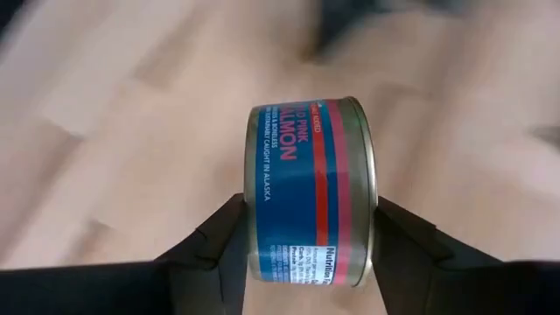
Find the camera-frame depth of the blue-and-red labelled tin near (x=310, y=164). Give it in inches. 3.5 inches or so.
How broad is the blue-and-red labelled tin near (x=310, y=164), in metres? It measures about 0.041 metres.
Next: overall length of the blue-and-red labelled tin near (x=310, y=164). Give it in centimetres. Somewhere around 6.5 centimetres.
